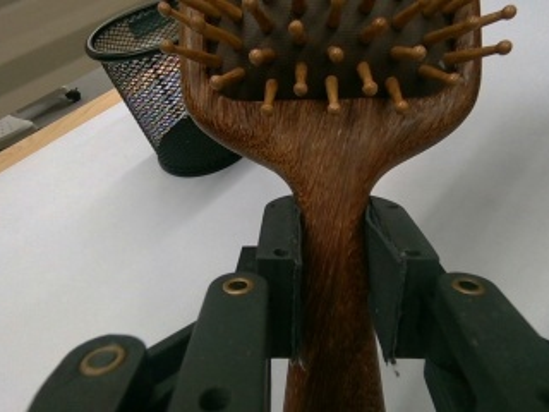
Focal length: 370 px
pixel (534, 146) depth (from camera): 223mm.
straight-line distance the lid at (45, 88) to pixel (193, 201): Lid not visible.
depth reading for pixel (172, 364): 62mm.
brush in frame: Yes.
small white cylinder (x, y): Not in this picture.
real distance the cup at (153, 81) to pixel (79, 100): 1981mm.
